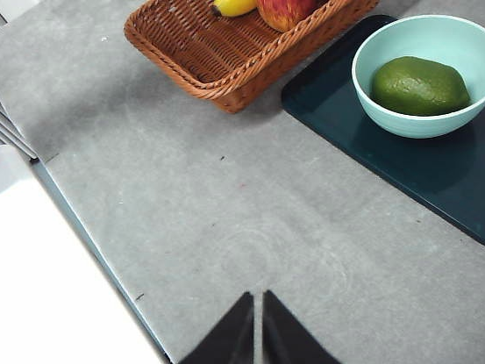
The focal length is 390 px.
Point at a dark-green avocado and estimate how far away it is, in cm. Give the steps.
Position in the image: (420, 85)
Edges: (372, 79), (469, 95)
Size in pixels = sqrt((469 - 372)^2 + (95 - 79)^2) = 98 px
Real size ≈ 8.1 cm
Distance from the camera = focal length * real size / size in pixels = 390 * 8.1 / 98 = 32.2 cm
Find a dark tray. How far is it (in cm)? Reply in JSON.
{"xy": [459, 183], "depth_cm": 33.4}
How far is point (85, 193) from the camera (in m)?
0.43
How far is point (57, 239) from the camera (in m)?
0.41
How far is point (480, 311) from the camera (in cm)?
28.9
